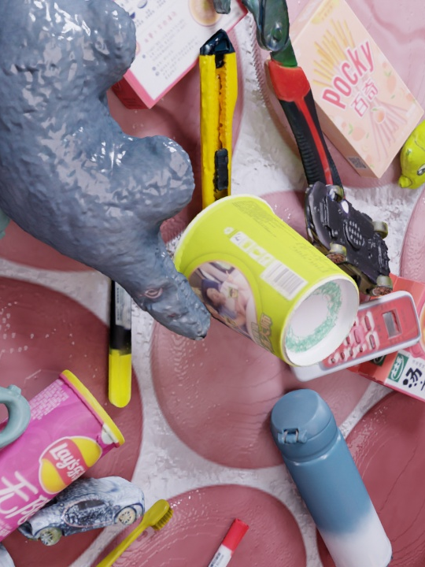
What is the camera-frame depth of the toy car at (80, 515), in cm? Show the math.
Opposite edges: (18, 528), (143, 495)
True span across the line of sight ≈ 10.3 cm
Span in the image = sqrt((143 - 18)^2 + (528 - 495)^2) = 129 px
Focal length ≈ 720 px
Distance = focal length * true span / span in the image = 720 * 10.3 / 129 = 57.5 cm
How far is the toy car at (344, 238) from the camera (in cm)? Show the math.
Opposite edges: (305, 197), (393, 285)
True span across the line of sight ≈ 11.2 cm
Span in the image = sqrt((393 - 305)^2 + (285 - 197)^2) = 124 px
Distance = focal length * true span / span in the image = 720 * 11.2 / 124 = 65.0 cm
